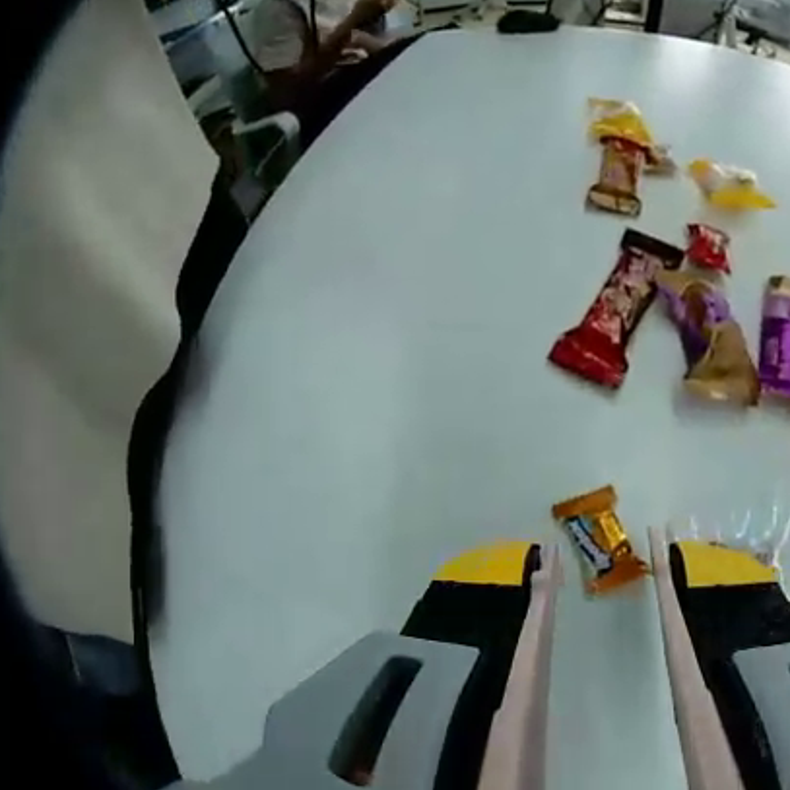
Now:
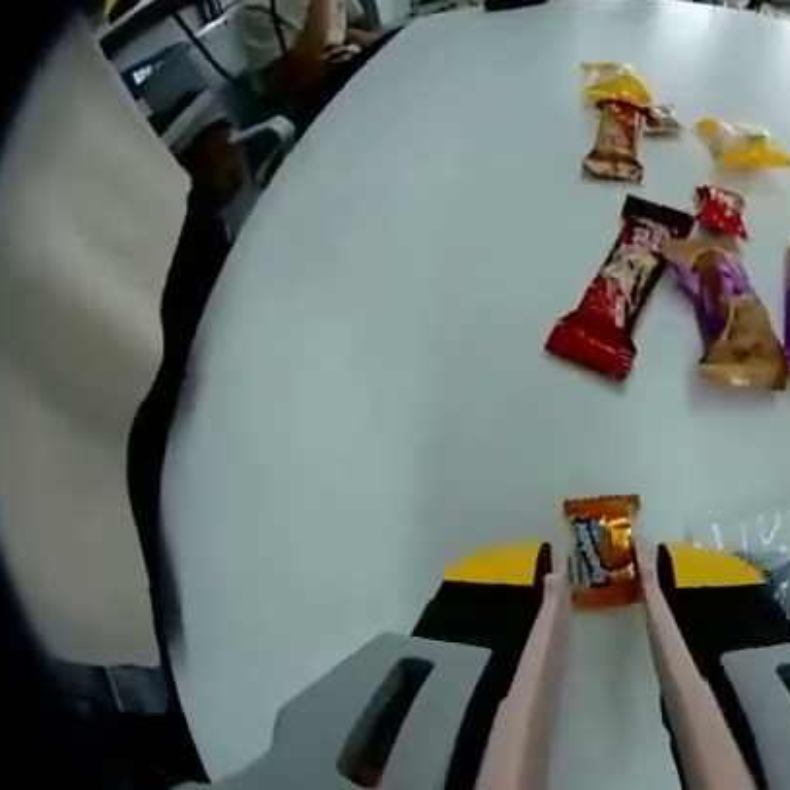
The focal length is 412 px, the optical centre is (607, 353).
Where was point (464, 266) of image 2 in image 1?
[475, 281]
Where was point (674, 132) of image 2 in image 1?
[670, 171]
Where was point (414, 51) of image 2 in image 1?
[426, 66]
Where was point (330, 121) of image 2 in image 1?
[343, 129]
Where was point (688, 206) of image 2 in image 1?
[679, 241]
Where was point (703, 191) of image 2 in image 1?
[693, 228]
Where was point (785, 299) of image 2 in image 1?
[761, 328]
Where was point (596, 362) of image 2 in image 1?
[593, 373]
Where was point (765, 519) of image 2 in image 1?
[737, 516]
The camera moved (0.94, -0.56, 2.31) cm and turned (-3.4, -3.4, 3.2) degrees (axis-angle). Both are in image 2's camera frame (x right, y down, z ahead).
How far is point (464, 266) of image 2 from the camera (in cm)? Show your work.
In image 1: (475, 281)
Lens distortion: too large to triangulate
Depth ≈ 19.7 cm
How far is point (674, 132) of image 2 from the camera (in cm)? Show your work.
In image 1: (670, 171)
Lens distortion: too large to triangulate
Depth ≈ 25.6 cm
